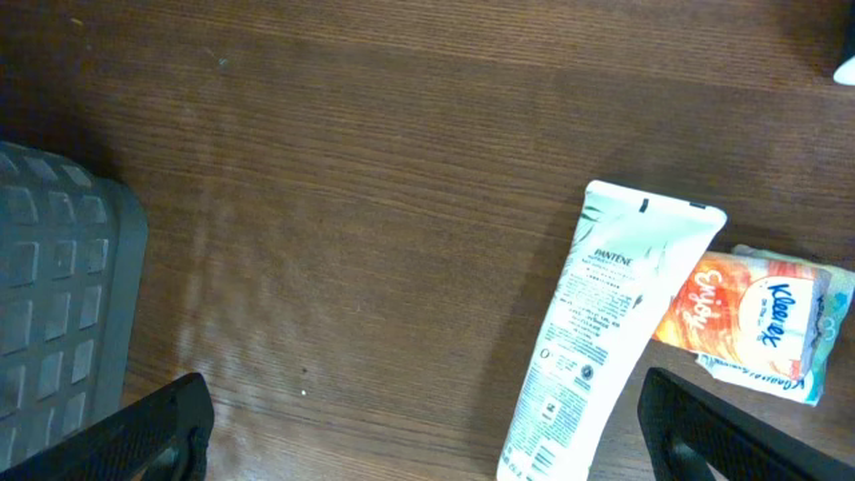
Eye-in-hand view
Measured at the fingertips, my distance to the white Pantene tube is 7.1 inches.
